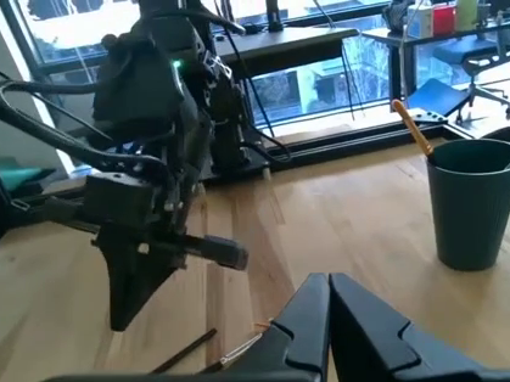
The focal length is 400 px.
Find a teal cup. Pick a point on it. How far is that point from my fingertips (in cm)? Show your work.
Where the fingertips would meet: at (335, 286), depth ≈ 10.9 cm
Teal cup: at (474, 186), depth ≈ 31.7 cm
Forward = object depth − fingertip depth = 31.7 − 10.9 = 20.8 cm
Right of the fingertips ≈ 13.2 cm
Down from the fingertips ≈ -4.4 cm
Total distance = √(forward² + right² + down²) = √(20.8² + 13.2² + (-4.4)²) = 25.0 cm
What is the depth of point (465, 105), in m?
3.260
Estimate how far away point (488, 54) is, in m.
2.981
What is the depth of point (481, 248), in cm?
35.5
